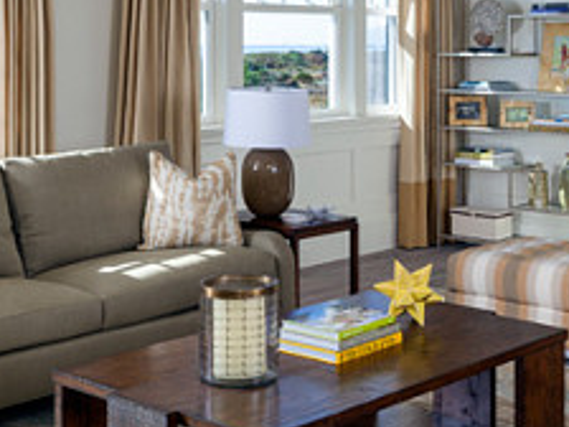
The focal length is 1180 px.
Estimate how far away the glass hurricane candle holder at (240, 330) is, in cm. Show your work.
Edge pixels: (240, 275), (240, 387)
Real size ≈ 28.6 cm
Apparent size = 387 - 275 = 112 px
Distance = focal length * real size / apparent size = 1180 * 28.6 / 112 = 301.3 cm
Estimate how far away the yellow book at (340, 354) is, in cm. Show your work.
Edge pixels: (279, 351), (401, 341)
Real size ≈ 34.5 cm
Apparent size = sqrt((401 - 279)^2 + (351 - 341)^2) = 122 px
Distance = focal length * real size / apparent size = 1180 * 34.5 / 122 = 333.7 cm
